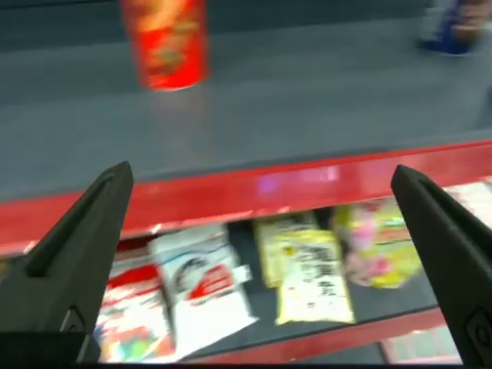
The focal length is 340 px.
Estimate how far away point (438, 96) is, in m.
0.349
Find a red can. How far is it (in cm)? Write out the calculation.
Pixel: (166, 44)
Edge pixels: (132, 45), (205, 45)
Size in the image = 205 - 132 = 73 px
True size ≈ 7.5 cm
Distance from the camera = focal length · true size / size in the image = 340 · 7.5 / 73 = 34.9 cm
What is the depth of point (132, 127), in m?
0.322
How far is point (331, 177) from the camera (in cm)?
28.3
